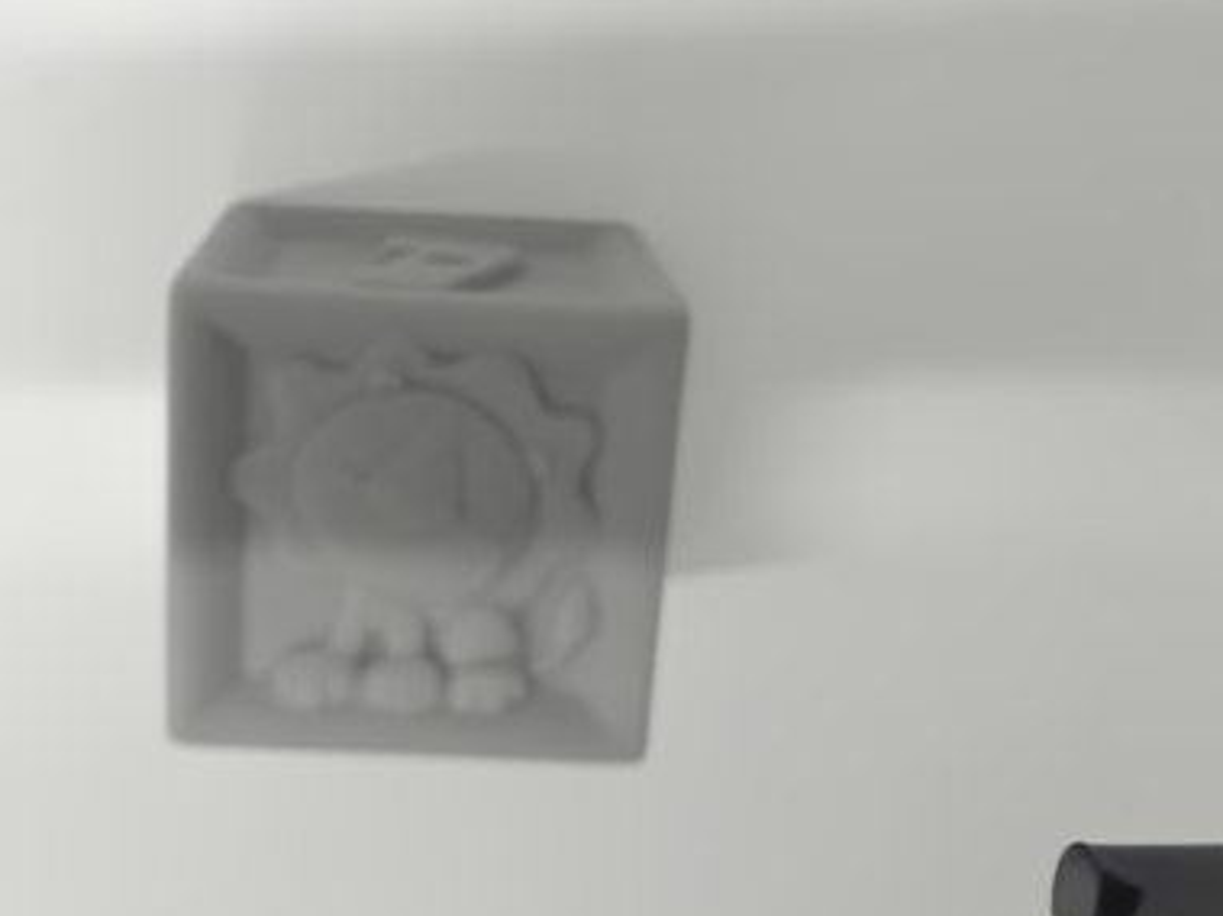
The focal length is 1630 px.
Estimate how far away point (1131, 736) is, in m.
0.24
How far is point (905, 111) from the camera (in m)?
0.21
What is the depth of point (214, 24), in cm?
21.1
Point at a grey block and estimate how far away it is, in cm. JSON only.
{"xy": [427, 408], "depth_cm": 17.5}
